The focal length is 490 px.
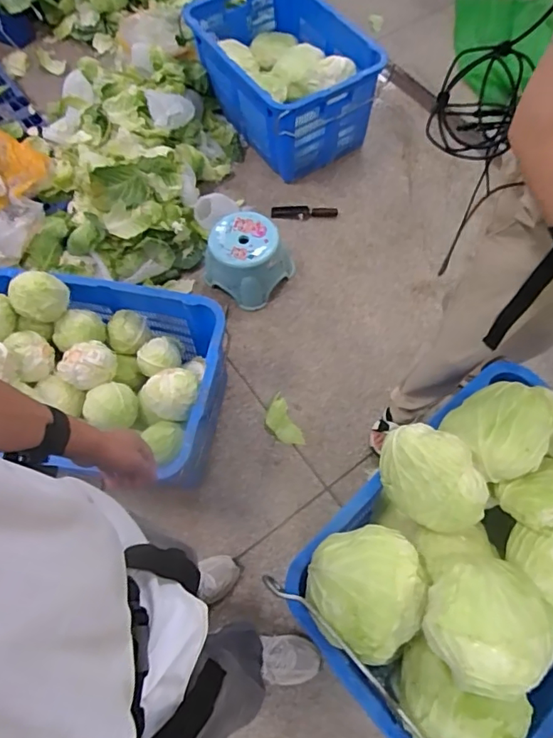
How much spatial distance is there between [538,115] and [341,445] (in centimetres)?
103.2

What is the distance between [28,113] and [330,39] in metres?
1.174

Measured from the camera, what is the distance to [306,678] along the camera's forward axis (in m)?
1.161

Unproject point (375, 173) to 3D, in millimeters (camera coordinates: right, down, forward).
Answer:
(381, -741, 1839)

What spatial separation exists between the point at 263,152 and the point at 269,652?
1.628 m

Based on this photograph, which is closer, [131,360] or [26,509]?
[26,509]

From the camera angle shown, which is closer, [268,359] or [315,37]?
[268,359]

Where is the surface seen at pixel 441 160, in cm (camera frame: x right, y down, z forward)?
(62.8, -78.7, 181.3)

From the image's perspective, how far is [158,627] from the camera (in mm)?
474

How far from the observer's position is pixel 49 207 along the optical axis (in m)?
1.722

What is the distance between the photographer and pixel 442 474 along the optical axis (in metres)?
0.762

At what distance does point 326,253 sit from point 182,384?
32.69 inches

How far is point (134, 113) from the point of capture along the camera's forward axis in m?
1.741

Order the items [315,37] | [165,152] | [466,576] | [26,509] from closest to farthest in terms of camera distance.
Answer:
[26,509], [466,576], [165,152], [315,37]

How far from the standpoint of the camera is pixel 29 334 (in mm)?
1241

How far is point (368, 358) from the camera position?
61.25 inches

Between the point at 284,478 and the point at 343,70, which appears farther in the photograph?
the point at 343,70

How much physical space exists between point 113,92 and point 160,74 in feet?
0.866

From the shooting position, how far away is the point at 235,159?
1.914m

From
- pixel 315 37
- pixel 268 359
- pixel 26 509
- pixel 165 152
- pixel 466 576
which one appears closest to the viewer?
pixel 26 509

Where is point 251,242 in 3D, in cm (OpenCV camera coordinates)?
(-7.4, -40.0, 156.0)

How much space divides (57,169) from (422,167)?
131.5 centimetres

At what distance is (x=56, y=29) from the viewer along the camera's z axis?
227.2cm
